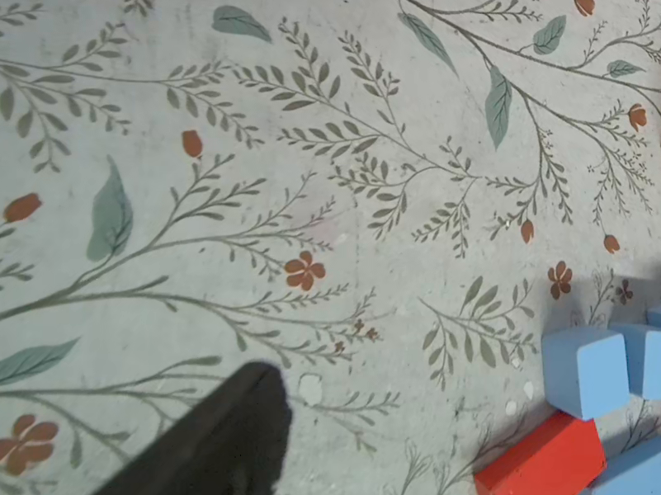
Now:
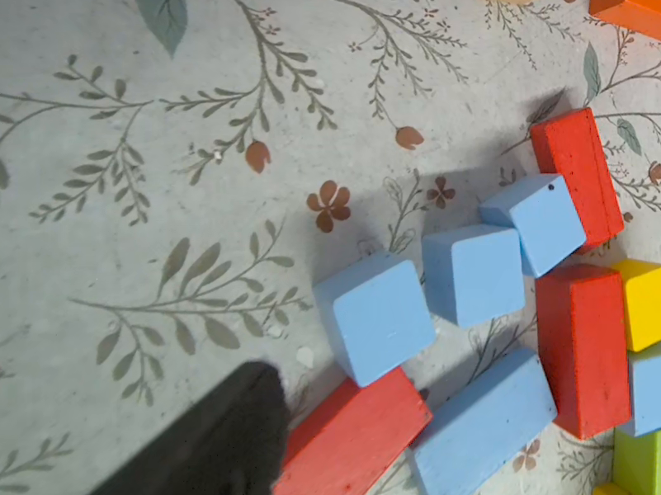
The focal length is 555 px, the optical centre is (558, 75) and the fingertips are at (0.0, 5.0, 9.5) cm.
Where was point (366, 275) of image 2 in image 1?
[589, 338]
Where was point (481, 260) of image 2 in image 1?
[659, 352]
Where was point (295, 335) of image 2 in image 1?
[526, 370]
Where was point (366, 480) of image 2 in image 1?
out of view
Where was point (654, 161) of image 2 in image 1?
out of view
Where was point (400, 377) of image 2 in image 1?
[592, 426]
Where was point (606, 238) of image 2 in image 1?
out of view
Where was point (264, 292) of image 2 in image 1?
[514, 331]
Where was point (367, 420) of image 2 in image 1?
[567, 451]
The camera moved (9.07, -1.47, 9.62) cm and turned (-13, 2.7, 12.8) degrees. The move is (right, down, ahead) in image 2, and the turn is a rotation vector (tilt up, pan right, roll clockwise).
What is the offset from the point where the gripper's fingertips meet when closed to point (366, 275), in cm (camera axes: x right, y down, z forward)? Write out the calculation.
Same point in image 1: (589, 338)
Lens distortion: small
With the camera's turn undone = (589, 338) rotated by (13, -2.7, -12.8) degrees = (601, 188)
Shift in x = 601 - 366 = 235 px
Pixels from centre = 601 - 558 = 43 px
Depth = (focal length · move right - pixels from centre · move ahead) / shift = (555 · 9.07 - 43 · 9.62) / 235 = (5033.85 - 413.66) / 235 = 4620.19 / 235 = 19.7 cm
Right of the camera ≈ -6.8 cm
Down from the camera ≈ 6.7 cm
From the fingertips = (right, down, depth) - fingertips = (-6.8, 6.7, 19.7) - (0.0, 5.0, 9.5) = (-6.8, 1.7, 10.2) cm
Is that point where the fingertips would close? no
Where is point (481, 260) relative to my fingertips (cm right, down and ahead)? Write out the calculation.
Same point in image 1: (659, 352)
Lens distortion: small
With the camera's turn undone = (659, 352) rotated by (13, -2.7, -12.8) degrees = (666, 185)
Shift in x = 666 - 481 = 185 px
Pixels from centre = 666 - 558 = 108 px
Depth = (focal length · move right - pixels from centre · move ahead) / shift = (555 · 9.07 - 108 · 9.62) / 185 = (5033.85 - 1038.96) / 185 = 3994.89 / 185 = 21.6 cm
Right of the camera ≈ -3.0 cm
Down from the camera ≈ 6.8 cm
From the fingertips = (right, down, depth) - fingertips = (-3.0, 6.8, 21.6) - (0.0, 5.0, 9.5) = (-3.0, 1.8, 12.1) cm
Is that point where the fingertips would close? no
